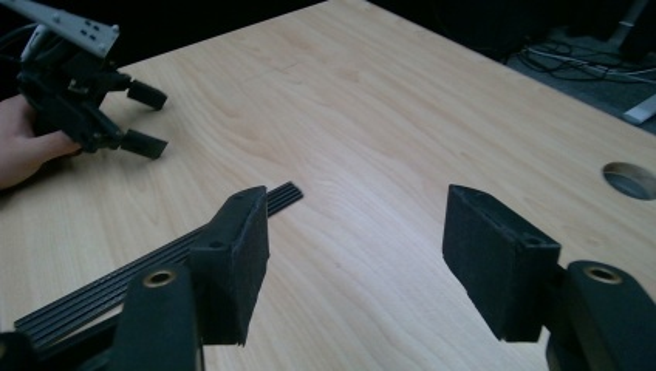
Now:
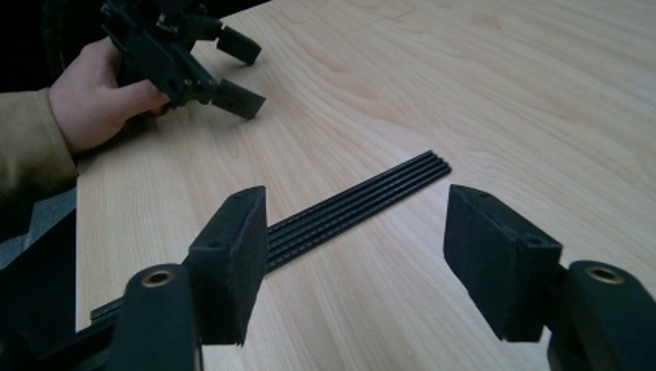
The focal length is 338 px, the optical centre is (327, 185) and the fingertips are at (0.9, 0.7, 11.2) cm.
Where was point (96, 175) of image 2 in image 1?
[14, 210]
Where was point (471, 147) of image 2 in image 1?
[320, 177]
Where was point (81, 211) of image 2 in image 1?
[0, 242]
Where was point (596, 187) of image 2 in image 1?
[394, 203]
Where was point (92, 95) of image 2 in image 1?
[9, 143]
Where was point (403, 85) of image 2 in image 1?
[279, 129]
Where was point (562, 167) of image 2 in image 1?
[376, 190]
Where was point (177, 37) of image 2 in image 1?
[87, 97]
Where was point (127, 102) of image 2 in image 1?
[43, 149]
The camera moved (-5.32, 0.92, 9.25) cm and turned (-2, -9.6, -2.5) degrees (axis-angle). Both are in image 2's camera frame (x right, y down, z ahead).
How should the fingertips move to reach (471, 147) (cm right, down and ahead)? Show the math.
Match in image 1: (320, 177)
Lens distortion: small
Corrected for the turn = (320, 177) rotated by (2, 9.6, 2.5) degrees = (378, 166)
Shift in x = 378 - 471 = -93 px
Pixels from centre = 378 - 327 = 51 px
Depth = (focal length × move right - pixels from centre × move ahead) / shift = (338 × (-5.32) - 51 × 9.25) / (-93) = (-1798.16 - 471.75) / (-93) = -2269.91 / (-93) = 24.4 cm
Right of the camera = (x - centre x) × depth / focal length = (471 - 327) × 24.4 / 338 = 10.4 cm
Down from the camera = (y - centre y) × depth / focal length = (147 - 185) × 24.4 / 338 = -2.7 cm
Offset = (right, down, depth) - fingertips = (10.4, -2.7, 24.4) - (0.9, 0.7, 11.2) = (9.5, -3.4, 13.2) cm
Would the fingertips close on that exact spot? no
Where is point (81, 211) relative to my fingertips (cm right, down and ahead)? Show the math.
Match in image 1: (0, 242)
Lens distortion: small
Corrected for the turn = (0, 242) rotated by (2, 9.6, 2.5) degrees = (95, 212)
Shift in x = 95 - 81 = 14 px
Pixels from centre = 95 - 327 = -232 px
Depth = (focal length × move right - pixels from centre × move ahead) / shift = (338 × (-5.32) - (-232) × 9.25) / 14 = (-1798.16 - (-2146)) / 14 = 347.84 / 14 = 24.8 cm
Right of the camera ≈ -18.3 cm
Down from the camera ≈ 1.9 cm
Offset = (right, down, depth) - fingertips = (-18.3, 1.9, 24.8) - (0.9, 0.7, 11.2) = (-19.2, 1.2, 13.6) cm
Would the fingertips close on that exact spot? no
